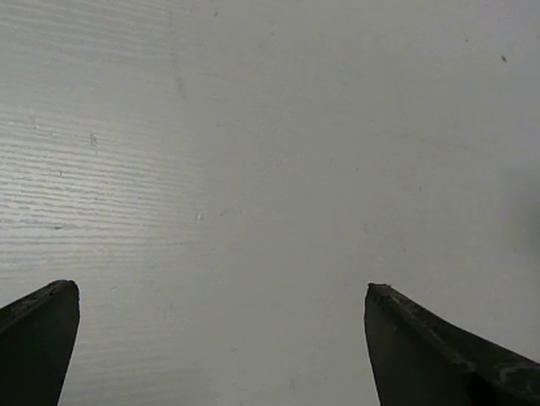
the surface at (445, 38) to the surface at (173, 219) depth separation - 0.169 meters
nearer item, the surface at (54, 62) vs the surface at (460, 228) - the surface at (54, 62)
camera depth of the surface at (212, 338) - 0.295 meters
